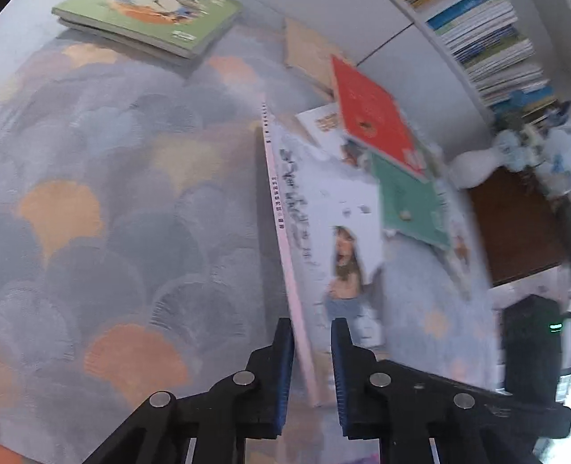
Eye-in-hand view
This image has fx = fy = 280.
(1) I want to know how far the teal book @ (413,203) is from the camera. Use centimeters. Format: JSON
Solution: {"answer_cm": 30.8}
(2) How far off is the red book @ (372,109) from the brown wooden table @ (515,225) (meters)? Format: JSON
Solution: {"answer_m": 0.540}
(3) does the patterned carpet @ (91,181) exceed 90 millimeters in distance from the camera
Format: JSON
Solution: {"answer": true}
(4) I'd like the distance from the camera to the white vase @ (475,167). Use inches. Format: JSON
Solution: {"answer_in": 21.7}
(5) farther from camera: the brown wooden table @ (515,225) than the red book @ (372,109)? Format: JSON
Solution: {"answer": true}
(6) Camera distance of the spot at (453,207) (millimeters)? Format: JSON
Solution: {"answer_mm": 452}
